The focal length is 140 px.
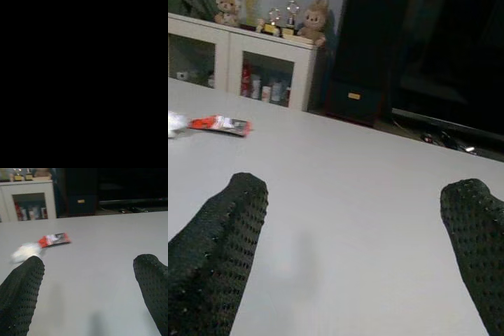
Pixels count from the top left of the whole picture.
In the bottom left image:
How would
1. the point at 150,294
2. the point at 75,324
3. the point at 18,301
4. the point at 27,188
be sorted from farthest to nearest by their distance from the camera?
the point at 27,188 → the point at 75,324 → the point at 150,294 → the point at 18,301

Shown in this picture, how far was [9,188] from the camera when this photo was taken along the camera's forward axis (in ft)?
3.108

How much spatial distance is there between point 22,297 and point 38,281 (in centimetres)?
2.4

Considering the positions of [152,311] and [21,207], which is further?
[21,207]

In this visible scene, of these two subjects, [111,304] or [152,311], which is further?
[111,304]

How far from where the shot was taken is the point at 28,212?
110.1 centimetres

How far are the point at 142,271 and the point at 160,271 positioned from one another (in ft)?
0.055

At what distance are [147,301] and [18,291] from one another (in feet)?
0.239

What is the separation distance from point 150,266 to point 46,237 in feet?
1.319

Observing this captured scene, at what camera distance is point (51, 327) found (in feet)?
0.641

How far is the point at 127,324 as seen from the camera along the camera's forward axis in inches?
7.79

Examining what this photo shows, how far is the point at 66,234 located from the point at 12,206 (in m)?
0.730

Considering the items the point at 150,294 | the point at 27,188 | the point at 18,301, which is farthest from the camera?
the point at 27,188

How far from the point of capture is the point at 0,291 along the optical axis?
62mm

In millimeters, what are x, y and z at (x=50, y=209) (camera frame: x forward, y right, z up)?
(1048, -246, 314)

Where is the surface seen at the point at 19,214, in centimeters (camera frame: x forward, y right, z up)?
(107.4, -49.2, 28.6)

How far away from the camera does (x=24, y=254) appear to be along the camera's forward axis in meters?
0.349

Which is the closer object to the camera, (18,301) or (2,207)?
(18,301)

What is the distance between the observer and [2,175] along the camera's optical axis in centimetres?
113.5

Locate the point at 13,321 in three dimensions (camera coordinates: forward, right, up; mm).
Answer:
(60, -30, -30)

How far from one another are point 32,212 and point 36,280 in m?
1.132

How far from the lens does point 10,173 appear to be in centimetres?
113.8

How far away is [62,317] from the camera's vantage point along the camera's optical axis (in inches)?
8.21
